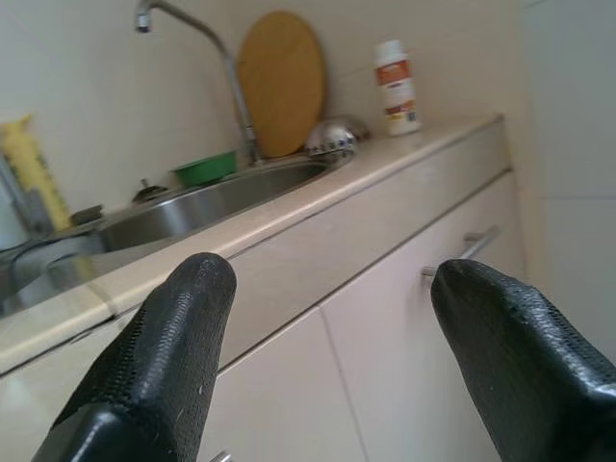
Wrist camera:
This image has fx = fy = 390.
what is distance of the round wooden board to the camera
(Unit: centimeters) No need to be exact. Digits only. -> 82
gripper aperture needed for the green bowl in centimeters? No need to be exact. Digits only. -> 5
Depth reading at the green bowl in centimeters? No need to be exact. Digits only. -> 77
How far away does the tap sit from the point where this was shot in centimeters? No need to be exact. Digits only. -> 83
